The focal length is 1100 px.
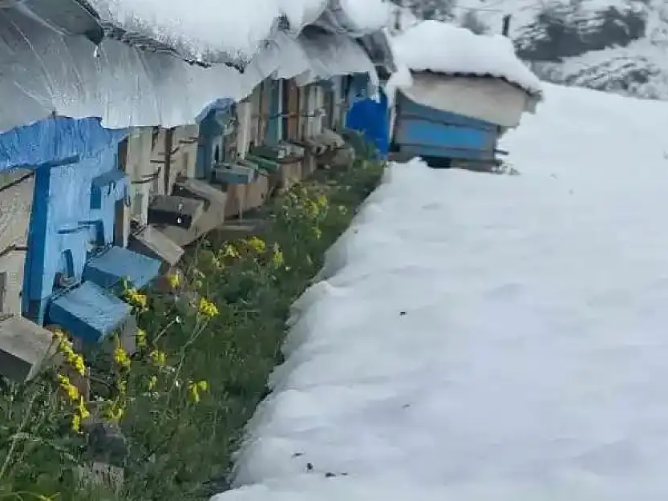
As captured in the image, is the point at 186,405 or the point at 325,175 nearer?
the point at 186,405

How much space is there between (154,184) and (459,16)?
3096cm

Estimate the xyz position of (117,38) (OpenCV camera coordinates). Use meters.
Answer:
(-0.48, -0.47, 2.40)

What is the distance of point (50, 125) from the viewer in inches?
120

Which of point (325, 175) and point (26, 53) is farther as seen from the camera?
point (325, 175)

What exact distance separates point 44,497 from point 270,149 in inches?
211

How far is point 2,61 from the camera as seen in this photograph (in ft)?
7.55

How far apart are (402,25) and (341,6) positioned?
10.5 meters

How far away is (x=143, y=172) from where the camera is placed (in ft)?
16.6

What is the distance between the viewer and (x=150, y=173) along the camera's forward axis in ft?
17.0

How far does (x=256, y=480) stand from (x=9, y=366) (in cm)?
120

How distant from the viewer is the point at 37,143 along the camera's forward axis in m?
2.96

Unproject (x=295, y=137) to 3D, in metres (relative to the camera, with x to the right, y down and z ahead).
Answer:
(-0.33, -0.97, 9.38)

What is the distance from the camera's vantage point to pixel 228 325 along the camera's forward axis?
527 cm

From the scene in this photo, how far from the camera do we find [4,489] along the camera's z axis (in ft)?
9.10

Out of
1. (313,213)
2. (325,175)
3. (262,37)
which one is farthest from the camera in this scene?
(325,175)

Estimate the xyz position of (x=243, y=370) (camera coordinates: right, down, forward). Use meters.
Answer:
(-0.41, 0.54, 4.94)

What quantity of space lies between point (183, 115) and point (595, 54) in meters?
33.8

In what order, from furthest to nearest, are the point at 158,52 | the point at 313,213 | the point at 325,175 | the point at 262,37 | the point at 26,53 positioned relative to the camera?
the point at 325,175
the point at 313,213
the point at 262,37
the point at 158,52
the point at 26,53

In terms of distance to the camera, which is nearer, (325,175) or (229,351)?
(229,351)

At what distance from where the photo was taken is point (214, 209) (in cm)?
602

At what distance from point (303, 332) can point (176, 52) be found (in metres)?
3.00

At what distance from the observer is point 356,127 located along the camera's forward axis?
13873 mm
